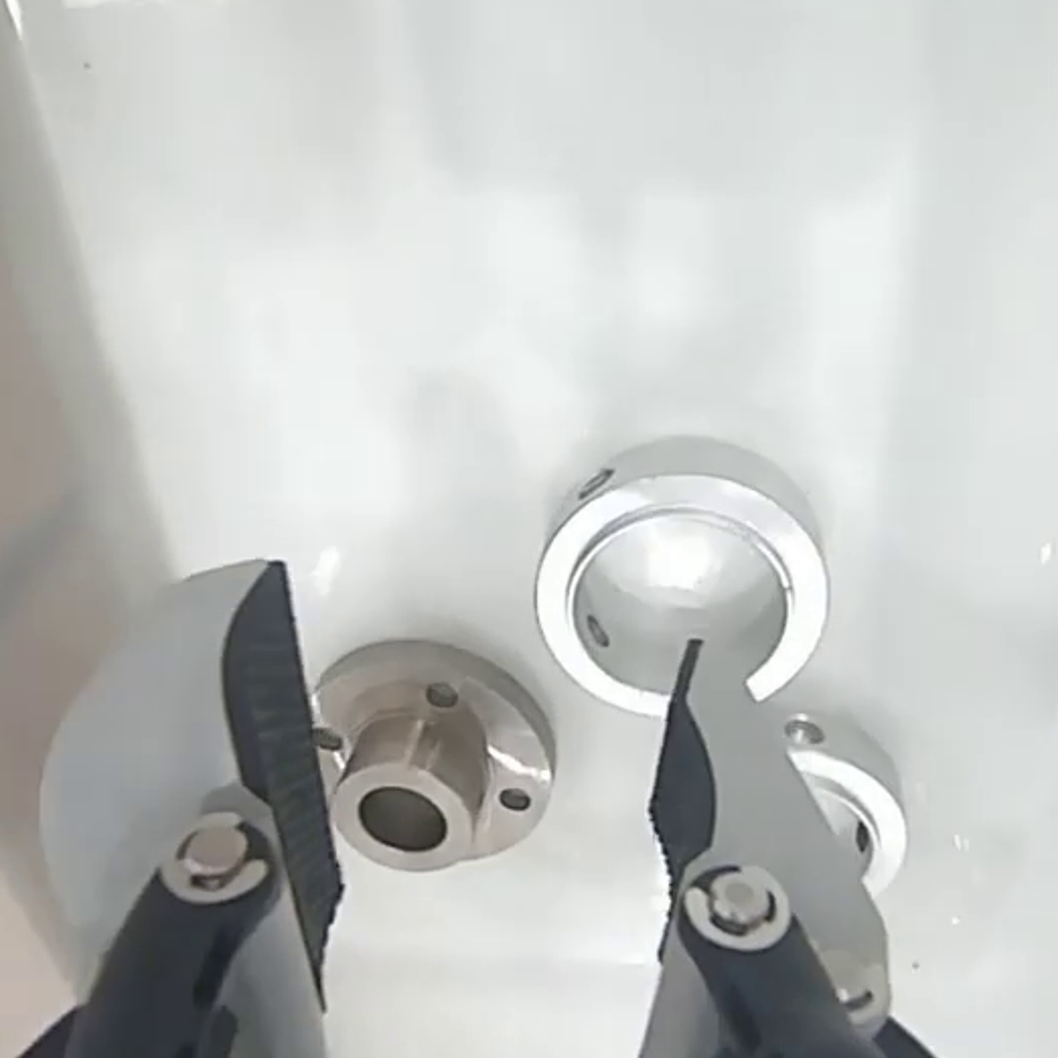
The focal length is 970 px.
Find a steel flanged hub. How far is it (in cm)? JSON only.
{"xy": [428, 783], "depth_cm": 18.7}
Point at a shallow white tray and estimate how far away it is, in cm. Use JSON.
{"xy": [637, 94], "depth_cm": 13.5}
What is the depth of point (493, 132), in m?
0.141
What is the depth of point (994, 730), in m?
0.184
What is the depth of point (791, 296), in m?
0.147
